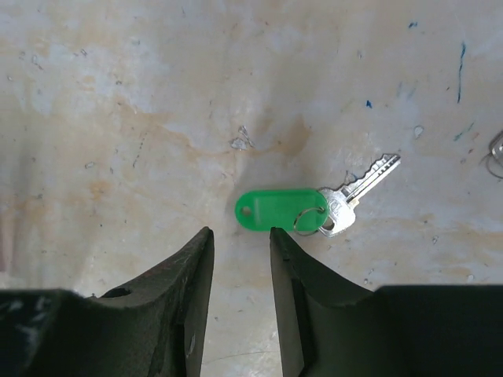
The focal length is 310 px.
Would the small silver key at x=343, y=199 be on the left or right hand side of a person looking over the camera's shoulder?
right

Suppose the green tag at x=261, y=211 gets carried past the small silver key at x=343, y=199 to its far side. Would it go left or right across the image?
right

